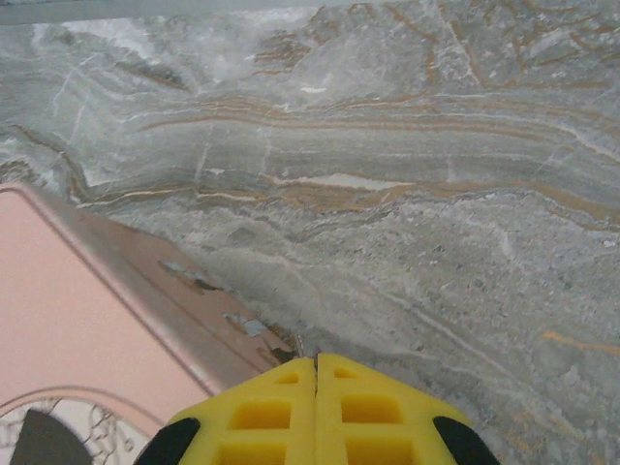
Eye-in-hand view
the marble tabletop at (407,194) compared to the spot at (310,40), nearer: marble tabletop at (407,194)
